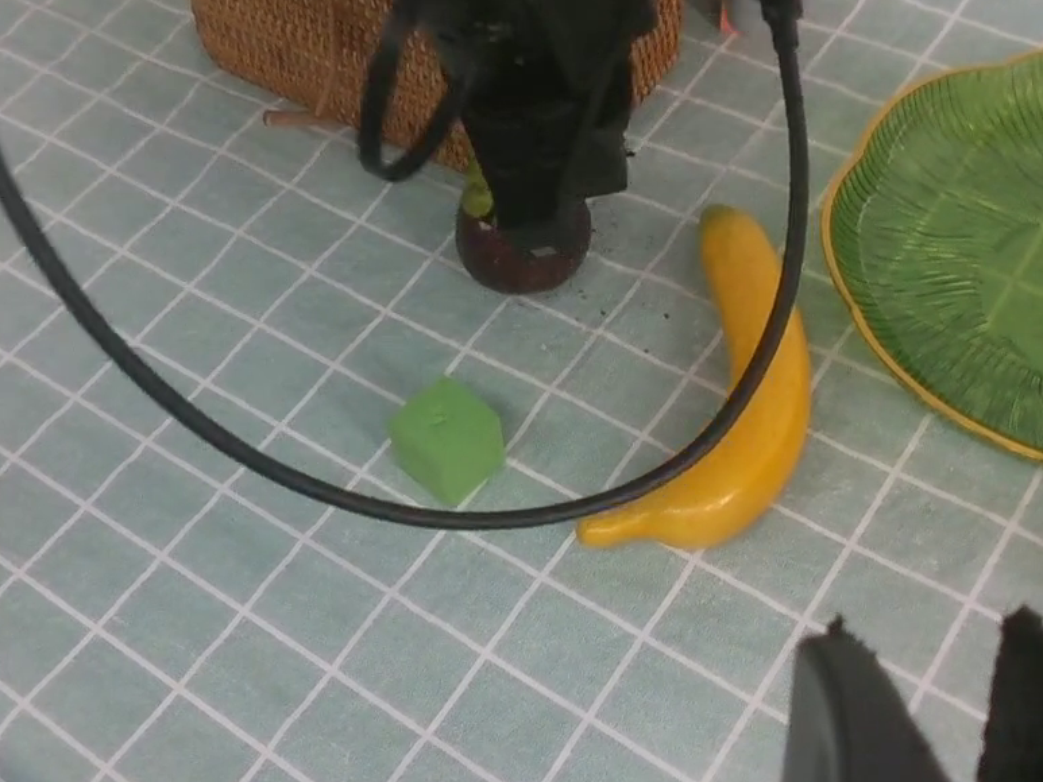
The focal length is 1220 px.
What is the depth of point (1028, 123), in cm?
58.8
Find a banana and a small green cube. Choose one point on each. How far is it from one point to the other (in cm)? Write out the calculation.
Banana: at (756, 407), depth: about 49.8 cm
Small green cube: at (445, 441), depth: about 50.6 cm
Difference in the image plane: about 12.7 cm
Depth difference = 50.6 - 49.8 = 0.8 cm
Total distance = sqrt(difference in the image plane^2 + depth difference^2) = sqrt(12.7^2 + 0.8^2) = 12.7 cm
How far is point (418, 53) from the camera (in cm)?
58.2
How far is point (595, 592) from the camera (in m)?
0.495
